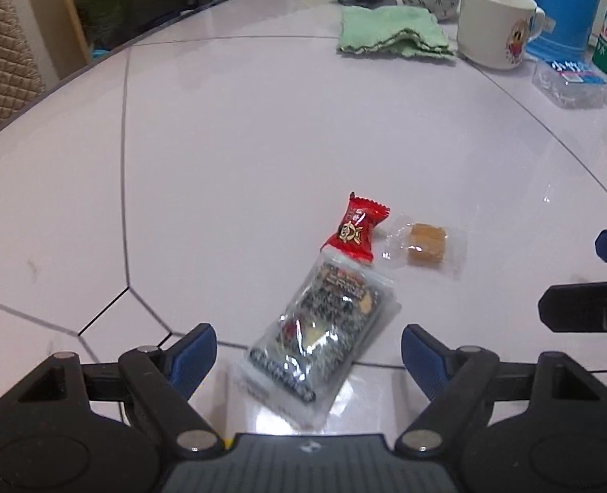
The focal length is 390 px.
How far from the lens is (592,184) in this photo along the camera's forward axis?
25.3 centimetres

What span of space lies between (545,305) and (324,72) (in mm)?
306

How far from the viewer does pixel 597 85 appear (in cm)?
29.8

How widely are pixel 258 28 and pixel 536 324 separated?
17.66 inches

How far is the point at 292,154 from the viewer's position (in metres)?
0.278

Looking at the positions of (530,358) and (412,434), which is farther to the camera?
(530,358)

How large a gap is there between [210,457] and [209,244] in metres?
0.184

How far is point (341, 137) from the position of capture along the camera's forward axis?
28.8 cm

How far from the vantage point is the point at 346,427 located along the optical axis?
6.59 inches

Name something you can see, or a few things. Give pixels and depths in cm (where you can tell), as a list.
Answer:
- red candy (356, 233): 21.2 cm
- clear wrapper (426, 246)
- green cloth (392, 35): 34.3 cm

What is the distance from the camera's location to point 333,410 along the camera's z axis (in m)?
0.173

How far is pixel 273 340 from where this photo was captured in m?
0.171

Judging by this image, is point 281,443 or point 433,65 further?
point 433,65

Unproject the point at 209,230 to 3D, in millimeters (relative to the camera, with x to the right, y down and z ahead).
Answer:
(-60, -10, 241)

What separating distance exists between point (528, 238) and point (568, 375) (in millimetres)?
174

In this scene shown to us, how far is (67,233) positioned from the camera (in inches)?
9.62

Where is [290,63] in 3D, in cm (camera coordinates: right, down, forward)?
(-1.4, -19.0, 36.6)

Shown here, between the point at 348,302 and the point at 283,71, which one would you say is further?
the point at 283,71
